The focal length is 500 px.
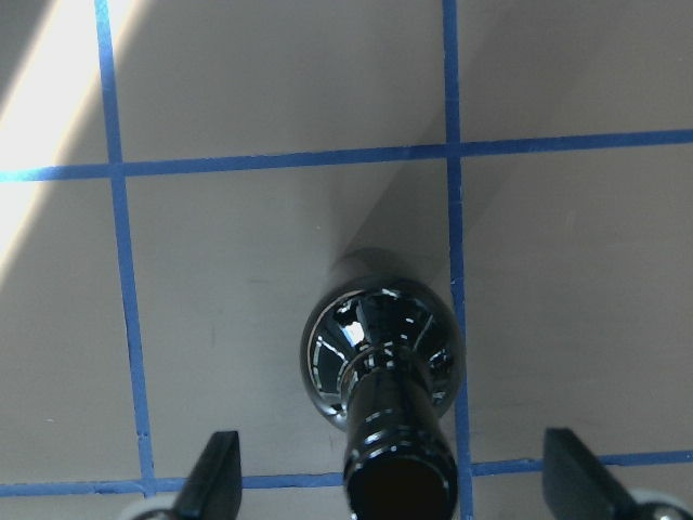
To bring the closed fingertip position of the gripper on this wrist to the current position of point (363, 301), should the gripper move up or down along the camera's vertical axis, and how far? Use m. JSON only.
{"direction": "up", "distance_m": 0.041}

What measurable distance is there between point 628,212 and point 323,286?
227 millimetres

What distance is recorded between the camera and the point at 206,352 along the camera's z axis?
14.67 inches

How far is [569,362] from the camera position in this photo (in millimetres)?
372

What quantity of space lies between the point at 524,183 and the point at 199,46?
24.8 cm

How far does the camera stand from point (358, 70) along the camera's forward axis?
13.74 inches

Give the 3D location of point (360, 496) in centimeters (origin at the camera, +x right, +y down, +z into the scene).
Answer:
(0.2, 5.8, 12.3)

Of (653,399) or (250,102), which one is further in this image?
(653,399)

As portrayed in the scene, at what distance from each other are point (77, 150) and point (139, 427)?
0.687 ft

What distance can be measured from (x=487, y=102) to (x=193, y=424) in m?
0.32

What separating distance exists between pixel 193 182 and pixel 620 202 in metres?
0.31

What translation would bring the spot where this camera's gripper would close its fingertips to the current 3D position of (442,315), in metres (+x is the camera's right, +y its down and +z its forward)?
(0.028, -0.034, 0.058)

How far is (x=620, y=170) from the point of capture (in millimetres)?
356

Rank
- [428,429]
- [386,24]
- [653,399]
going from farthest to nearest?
[653,399] → [386,24] → [428,429]

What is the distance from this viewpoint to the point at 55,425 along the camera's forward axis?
1.245 feet

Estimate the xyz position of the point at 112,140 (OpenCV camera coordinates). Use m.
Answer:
(-0.170, -0.084, 0.355)

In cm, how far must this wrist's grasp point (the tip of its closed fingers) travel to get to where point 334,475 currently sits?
24.7

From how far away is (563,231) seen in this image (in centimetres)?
36.1

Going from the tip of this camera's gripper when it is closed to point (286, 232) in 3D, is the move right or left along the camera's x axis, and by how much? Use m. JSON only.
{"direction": "left", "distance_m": 0.059}

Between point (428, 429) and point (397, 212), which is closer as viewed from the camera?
point (428, 429)

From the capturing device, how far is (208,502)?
11.5 cm

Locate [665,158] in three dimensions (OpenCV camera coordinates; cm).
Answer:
(22.4, -7.2, 35.5)

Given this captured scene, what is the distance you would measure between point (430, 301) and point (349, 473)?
0.11 m

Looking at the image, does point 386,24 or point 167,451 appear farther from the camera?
point 167,451

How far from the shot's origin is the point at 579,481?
12.2cm

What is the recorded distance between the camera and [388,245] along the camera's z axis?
14.28 inches

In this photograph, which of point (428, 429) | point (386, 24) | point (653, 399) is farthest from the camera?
point (653, 399)
